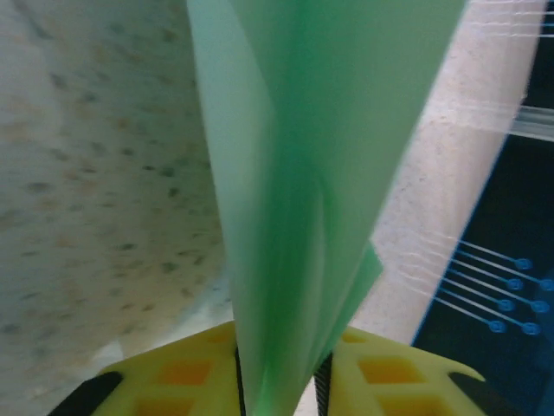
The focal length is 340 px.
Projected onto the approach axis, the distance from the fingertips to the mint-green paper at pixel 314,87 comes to 3.9cm.
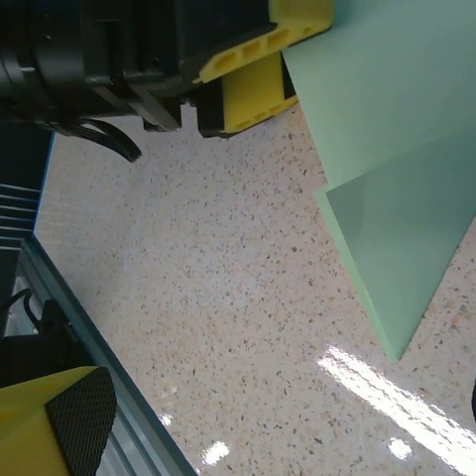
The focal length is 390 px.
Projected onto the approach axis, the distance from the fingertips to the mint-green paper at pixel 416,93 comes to 11.5cm.
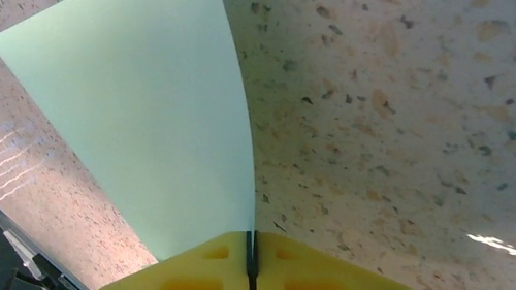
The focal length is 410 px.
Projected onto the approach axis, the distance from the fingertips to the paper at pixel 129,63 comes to 2.9cm.
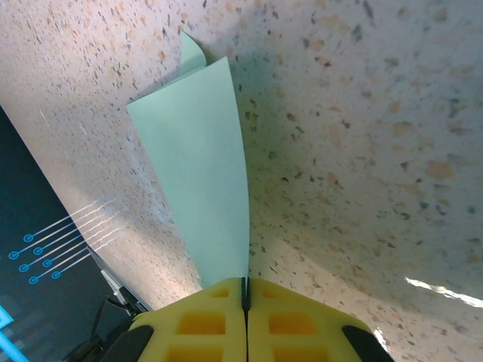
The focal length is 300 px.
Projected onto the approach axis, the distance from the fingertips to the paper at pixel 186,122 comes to 3.7cm.
